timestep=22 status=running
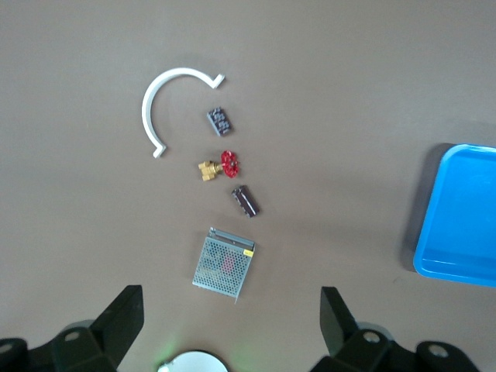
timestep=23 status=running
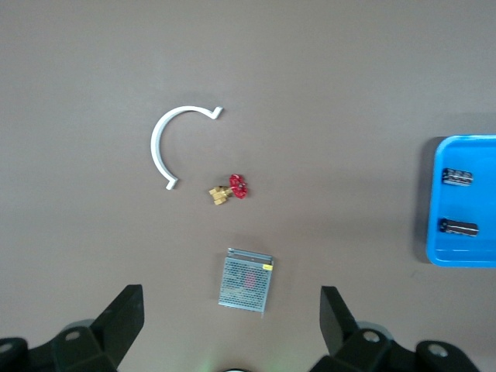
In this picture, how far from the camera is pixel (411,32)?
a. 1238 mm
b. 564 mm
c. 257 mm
b
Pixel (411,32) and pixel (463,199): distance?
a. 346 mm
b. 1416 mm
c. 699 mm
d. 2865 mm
a
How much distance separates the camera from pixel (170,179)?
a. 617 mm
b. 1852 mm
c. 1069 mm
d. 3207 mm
a
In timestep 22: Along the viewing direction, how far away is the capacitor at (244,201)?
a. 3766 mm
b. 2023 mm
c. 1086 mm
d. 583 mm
d
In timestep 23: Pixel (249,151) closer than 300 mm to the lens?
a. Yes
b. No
b
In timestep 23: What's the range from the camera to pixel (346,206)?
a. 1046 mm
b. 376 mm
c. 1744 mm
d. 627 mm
d
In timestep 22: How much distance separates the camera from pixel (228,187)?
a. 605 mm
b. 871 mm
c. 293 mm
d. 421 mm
a
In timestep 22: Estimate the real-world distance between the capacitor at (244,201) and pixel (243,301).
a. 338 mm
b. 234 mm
b
